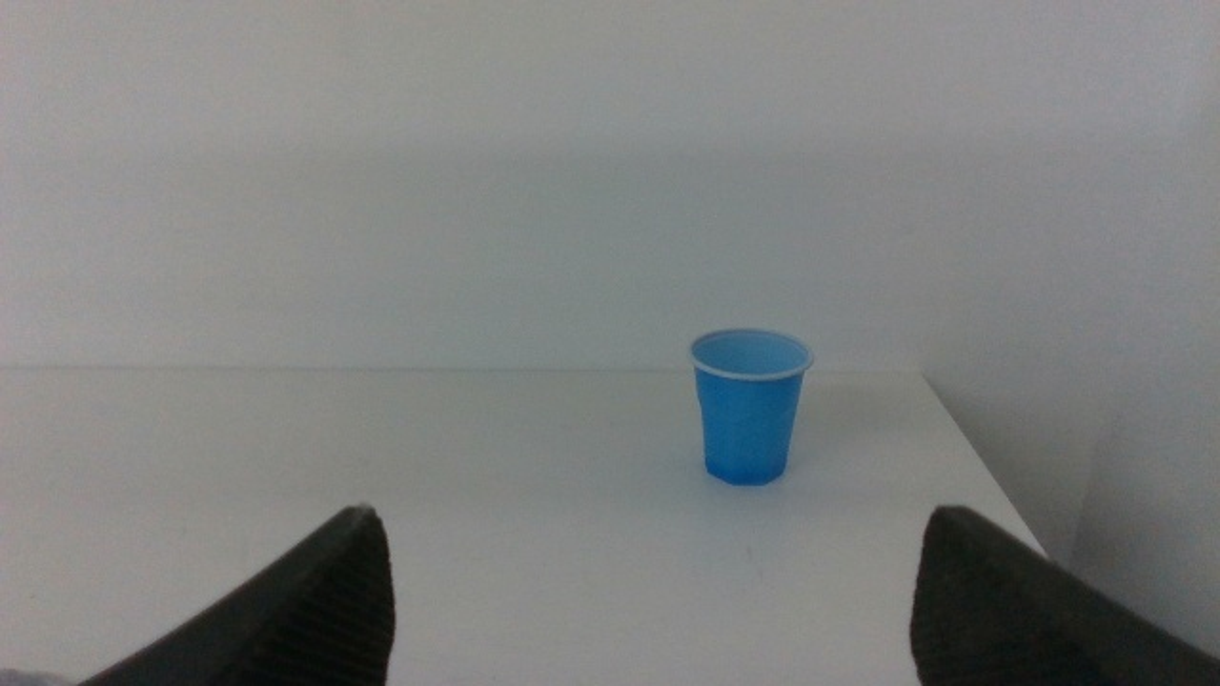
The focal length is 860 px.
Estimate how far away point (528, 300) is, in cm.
63.9
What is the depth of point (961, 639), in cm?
10.5
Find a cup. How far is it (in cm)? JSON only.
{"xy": [750, 404], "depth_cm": 47.3}
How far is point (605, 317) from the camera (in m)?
0.64
